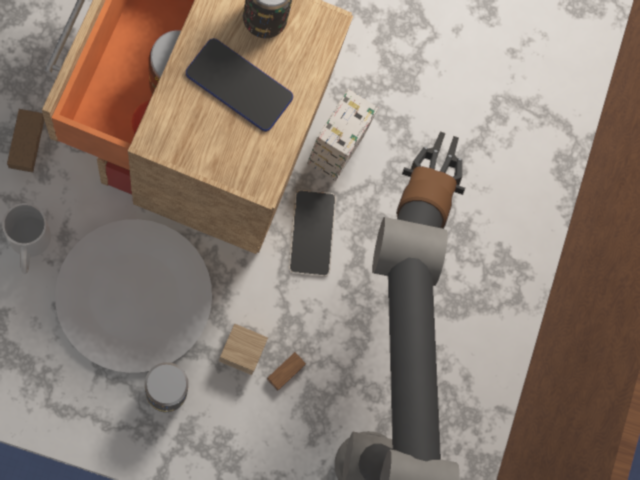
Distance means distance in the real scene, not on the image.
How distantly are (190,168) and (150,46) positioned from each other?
288 millimetres

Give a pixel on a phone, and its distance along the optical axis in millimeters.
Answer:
[312, 233], 2251 millimeters

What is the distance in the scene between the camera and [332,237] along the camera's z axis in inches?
88.76

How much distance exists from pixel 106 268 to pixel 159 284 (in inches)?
3.49

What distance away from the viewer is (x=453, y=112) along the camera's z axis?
7.645 feet

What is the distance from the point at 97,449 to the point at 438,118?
2.576 ft

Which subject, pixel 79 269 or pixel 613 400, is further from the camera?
pixel 79 269

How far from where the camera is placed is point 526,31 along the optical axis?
2376 millimetres

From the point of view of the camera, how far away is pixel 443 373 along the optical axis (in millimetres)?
2236

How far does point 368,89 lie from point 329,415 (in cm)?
55.3

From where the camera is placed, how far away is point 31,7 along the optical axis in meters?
2.286

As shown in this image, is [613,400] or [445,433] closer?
[613,400]

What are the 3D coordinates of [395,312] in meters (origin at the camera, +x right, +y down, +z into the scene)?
(0.098, 0.094, 1.775)

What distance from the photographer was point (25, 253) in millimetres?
2122

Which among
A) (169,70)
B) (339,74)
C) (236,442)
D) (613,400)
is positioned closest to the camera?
(613,400)

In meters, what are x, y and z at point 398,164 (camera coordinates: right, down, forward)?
(0.131, -0.126, 2.301)

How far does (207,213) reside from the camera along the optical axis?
209.9 centimetres

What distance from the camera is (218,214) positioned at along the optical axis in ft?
6.816
